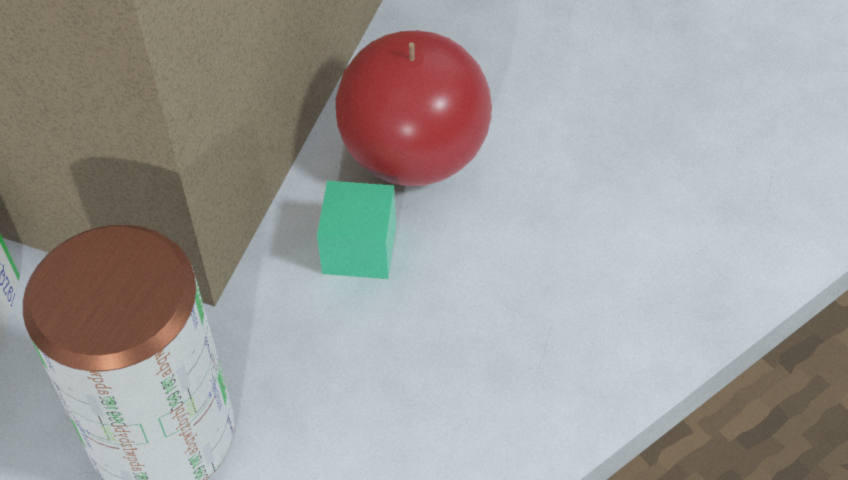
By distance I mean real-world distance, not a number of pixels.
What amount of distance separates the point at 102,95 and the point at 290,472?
0.610ft

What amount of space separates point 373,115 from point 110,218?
13.1cm

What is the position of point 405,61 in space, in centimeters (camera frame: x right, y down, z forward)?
(-0.9, -8.5, 64.4)

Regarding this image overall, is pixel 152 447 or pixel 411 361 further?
pixel 411 361

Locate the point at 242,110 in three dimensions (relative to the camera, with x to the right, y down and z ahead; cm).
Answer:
(-8.2, -5.9, 61.2)

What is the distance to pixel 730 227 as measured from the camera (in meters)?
0.673

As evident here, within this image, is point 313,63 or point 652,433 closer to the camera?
point 652,433

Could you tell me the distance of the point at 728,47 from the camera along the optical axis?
74.3cm

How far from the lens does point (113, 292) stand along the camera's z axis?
511mm

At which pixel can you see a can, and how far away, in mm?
(131, 354), 497 mm

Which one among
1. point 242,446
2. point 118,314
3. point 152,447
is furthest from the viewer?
point 242,446

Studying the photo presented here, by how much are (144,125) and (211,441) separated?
0.454 feet

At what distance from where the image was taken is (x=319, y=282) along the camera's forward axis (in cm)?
65.8

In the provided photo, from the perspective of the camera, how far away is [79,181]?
0.602 meters

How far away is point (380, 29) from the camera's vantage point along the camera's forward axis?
754mm

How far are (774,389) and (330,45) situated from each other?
35.03 inches

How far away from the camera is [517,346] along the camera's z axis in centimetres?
63.6

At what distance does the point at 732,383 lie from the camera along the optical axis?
1446 millimetres
